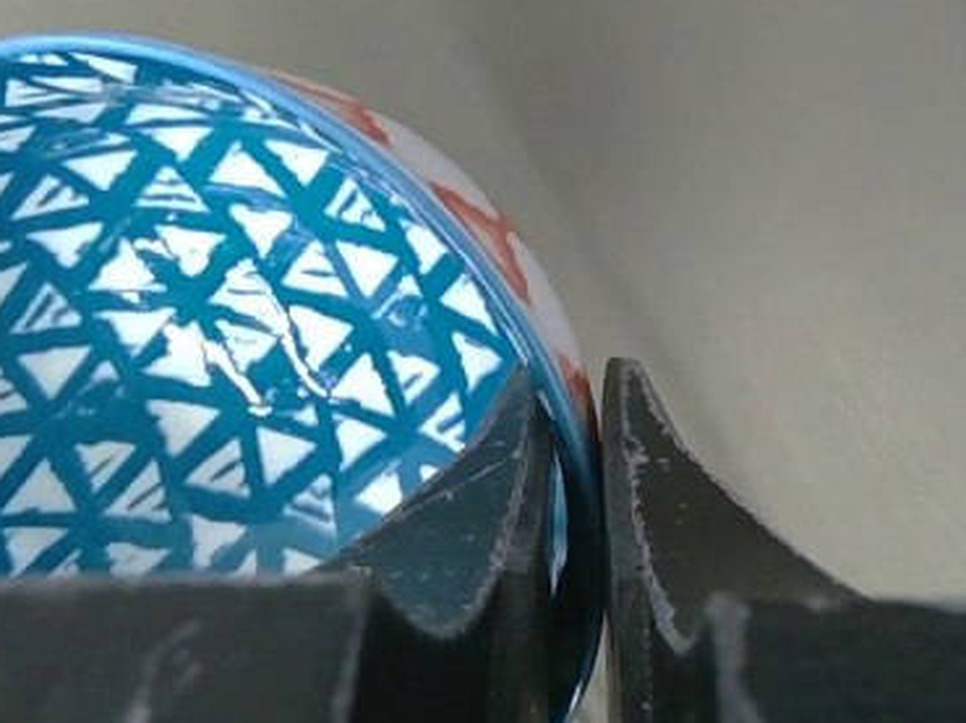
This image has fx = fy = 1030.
quick check: the blue patterned bowl at 126,317 left or right of the tool tip
Answer:
left
Robot, how far forward along the gripper's axis is the blue patterned bowl at 126,317 from your fingertips? (Unit: centimeters) Just the number.
Answer:
1.6
